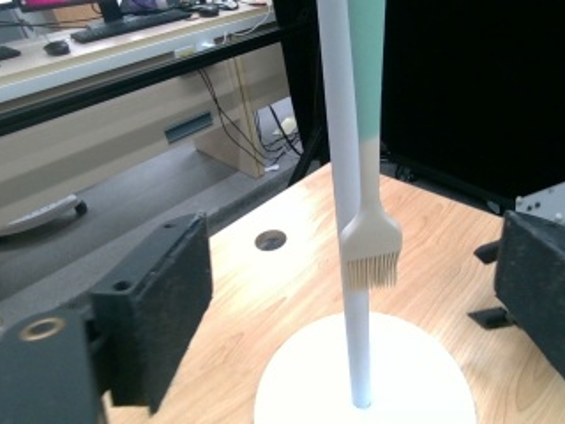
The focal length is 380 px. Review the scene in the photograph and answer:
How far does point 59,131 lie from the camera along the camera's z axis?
4.281 ft

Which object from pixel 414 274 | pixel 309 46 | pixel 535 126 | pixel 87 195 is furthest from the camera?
pixel 87 195

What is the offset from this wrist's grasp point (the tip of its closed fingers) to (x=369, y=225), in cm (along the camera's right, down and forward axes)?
(2.1, -0.2, 5.8)

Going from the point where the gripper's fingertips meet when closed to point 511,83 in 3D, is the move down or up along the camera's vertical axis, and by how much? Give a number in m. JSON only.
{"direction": "up", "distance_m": 0.364}

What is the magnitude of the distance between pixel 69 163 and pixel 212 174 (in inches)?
30.09

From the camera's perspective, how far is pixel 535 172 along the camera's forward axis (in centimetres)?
108.9

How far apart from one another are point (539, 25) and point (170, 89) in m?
1.225

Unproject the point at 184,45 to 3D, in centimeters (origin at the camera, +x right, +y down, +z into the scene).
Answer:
(-35.7, -61.5, 144.0)

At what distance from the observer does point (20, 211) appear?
131.5 centimetres

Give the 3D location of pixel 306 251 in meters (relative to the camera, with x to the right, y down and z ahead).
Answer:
(0.036, 0.058, 0.557)

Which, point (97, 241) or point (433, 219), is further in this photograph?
point (97, 241)

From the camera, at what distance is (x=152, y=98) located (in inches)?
57.92

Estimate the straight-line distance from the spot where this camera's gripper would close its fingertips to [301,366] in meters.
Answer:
0.328

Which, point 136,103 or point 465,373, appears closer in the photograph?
point 465,373

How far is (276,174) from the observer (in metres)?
1.943

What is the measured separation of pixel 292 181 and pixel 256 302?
1.058 m

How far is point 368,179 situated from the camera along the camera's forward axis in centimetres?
16.5

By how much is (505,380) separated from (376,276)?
282 mm

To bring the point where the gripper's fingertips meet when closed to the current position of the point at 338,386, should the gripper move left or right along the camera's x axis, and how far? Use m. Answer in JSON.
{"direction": "right", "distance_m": 0.037}

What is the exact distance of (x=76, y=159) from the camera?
1373 millimetres

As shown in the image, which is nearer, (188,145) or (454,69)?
(454,69)

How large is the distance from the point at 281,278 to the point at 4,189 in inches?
45.27

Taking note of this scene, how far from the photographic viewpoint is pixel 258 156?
1900 millimetres

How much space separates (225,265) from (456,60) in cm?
96.3

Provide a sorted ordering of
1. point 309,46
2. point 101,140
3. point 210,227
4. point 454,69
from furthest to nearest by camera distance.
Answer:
point 210,227
point 309,46
point 101,140
point 454,69

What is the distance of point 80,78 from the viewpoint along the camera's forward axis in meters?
1.254

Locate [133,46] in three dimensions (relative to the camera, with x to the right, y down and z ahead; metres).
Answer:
(-0.506, -0.564, 1.346)
